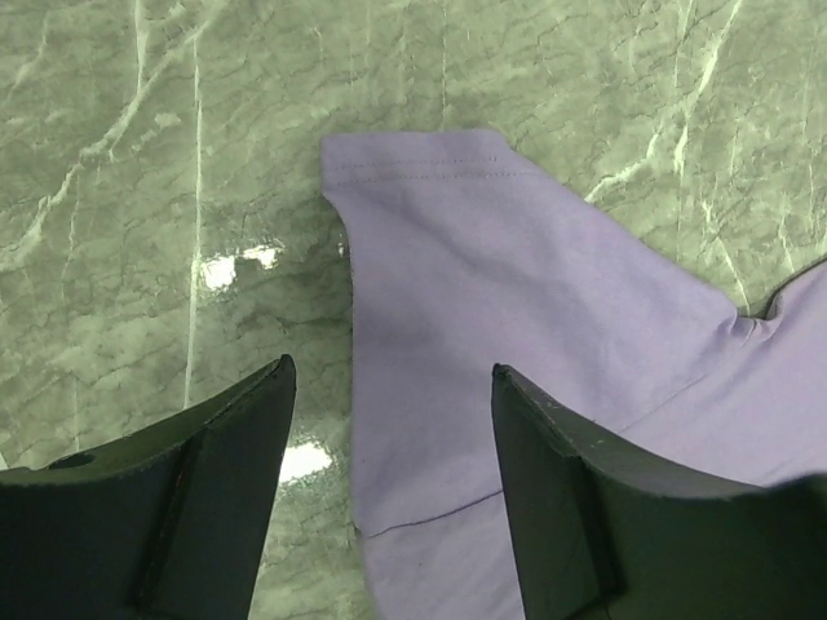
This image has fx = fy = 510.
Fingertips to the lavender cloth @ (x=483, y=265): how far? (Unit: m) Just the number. 0.096
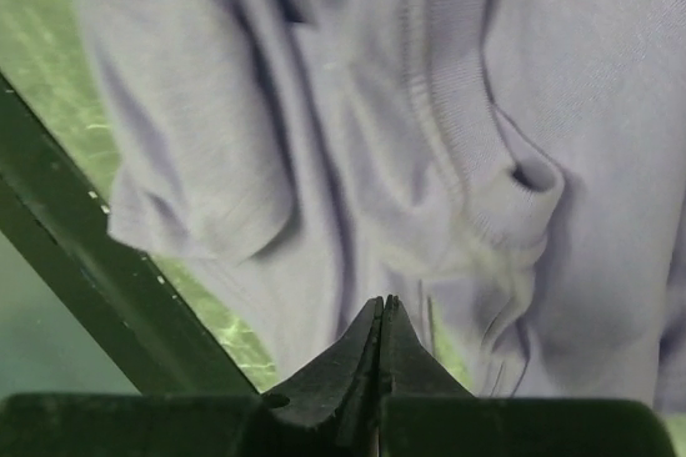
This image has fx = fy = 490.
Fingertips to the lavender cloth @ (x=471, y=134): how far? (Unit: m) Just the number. 0.065
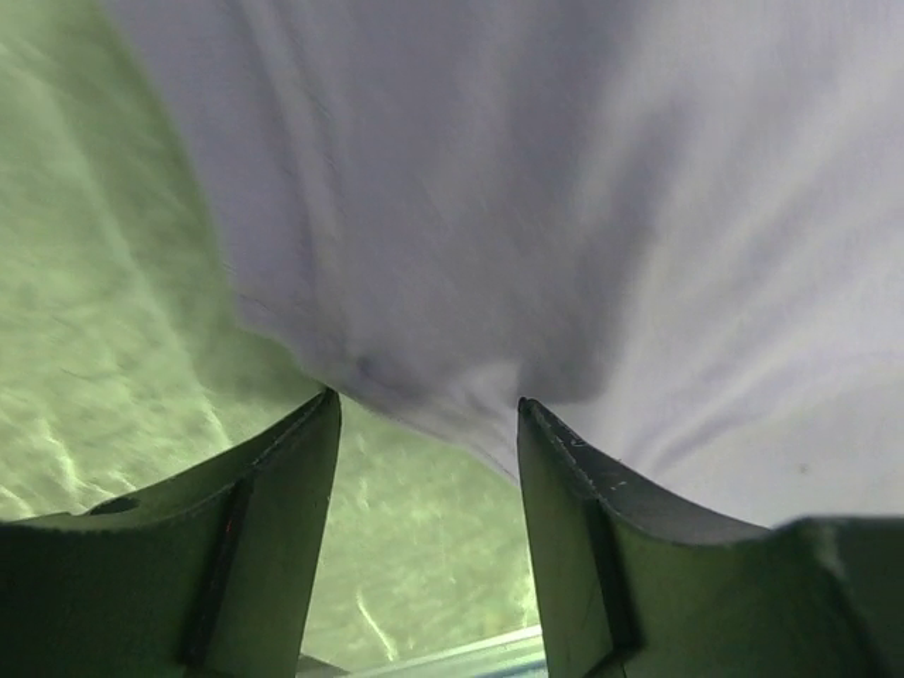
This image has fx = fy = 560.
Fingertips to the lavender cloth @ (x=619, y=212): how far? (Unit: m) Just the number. 0.070
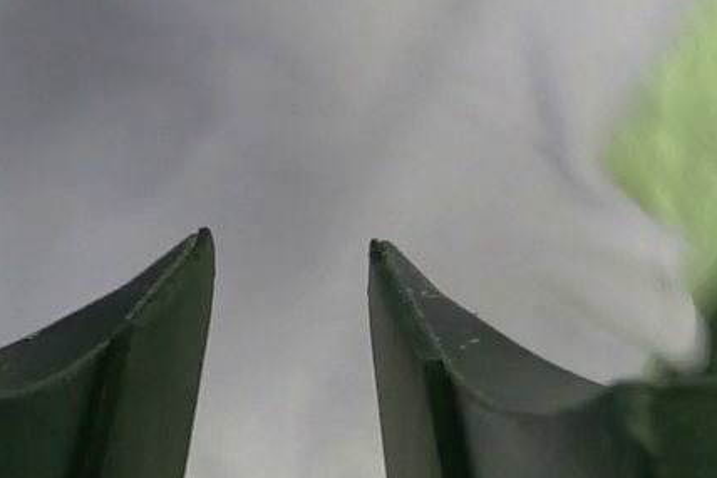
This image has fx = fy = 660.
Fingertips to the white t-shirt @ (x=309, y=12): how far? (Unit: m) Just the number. 0.098
